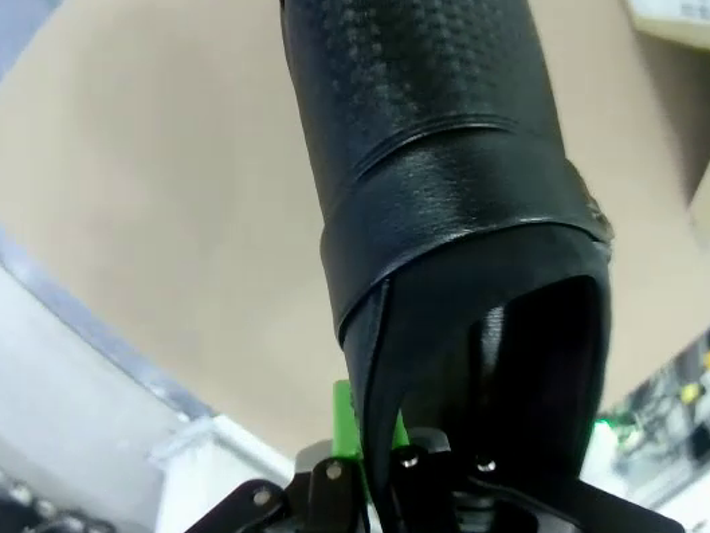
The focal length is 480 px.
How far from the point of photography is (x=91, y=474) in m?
1.619

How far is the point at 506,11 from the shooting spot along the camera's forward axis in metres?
0.107

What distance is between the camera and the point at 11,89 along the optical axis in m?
0.244

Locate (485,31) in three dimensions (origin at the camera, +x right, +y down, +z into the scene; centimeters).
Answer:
(3.1, -5.6, 10.3)

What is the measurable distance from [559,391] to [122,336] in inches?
13.18

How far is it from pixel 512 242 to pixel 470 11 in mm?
58

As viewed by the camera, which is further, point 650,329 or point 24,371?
point 24,371

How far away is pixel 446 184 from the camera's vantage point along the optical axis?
0.301 feet

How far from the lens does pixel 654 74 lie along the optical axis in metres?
0.287

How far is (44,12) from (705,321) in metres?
1.367

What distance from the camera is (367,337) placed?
96 mm

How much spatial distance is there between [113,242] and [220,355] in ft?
0.407

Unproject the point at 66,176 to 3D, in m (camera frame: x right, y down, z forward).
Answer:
(-0.193, -0.061, 0.282)

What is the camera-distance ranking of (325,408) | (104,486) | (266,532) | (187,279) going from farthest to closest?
1. (104,486)
2. (325,408)
3. (187,279)
4. (266,532)

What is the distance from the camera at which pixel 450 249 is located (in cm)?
8.7

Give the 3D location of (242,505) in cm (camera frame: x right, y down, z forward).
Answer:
(-2.4, 5.1, 9.4)

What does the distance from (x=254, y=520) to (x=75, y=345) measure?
59.86 inches

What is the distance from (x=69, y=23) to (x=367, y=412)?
0.283 m

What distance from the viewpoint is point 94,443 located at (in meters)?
1.541

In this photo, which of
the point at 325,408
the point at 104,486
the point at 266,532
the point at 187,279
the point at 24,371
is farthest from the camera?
the point at 104,486

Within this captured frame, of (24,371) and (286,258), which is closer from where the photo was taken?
(286,258)

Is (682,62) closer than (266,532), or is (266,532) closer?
(266,532)

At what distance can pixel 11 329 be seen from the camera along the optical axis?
1.267 m
